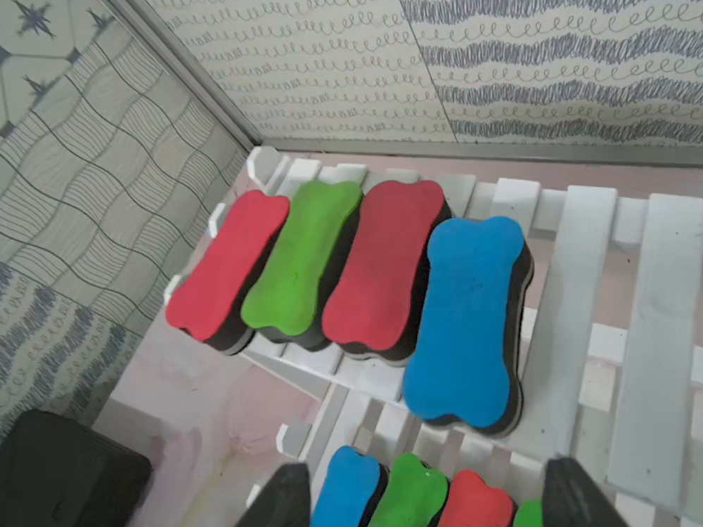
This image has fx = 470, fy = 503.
the blue eraser near 465,323 real width: 3.4 centimeters.
the red eraser near 384,265 depth from viewpoint: 18.7 centimeters.
est. distance the red eraser near 384,265 to the blue eraser near 465,323: 4.2 centimeters.
the red eraser near 384,265 length: 7.1 centimeters.
real length of the blue eraser near 465,323: 7.1 centimeters.
the blue eraser near 465,323 z-depth: 16.2 centimeters.
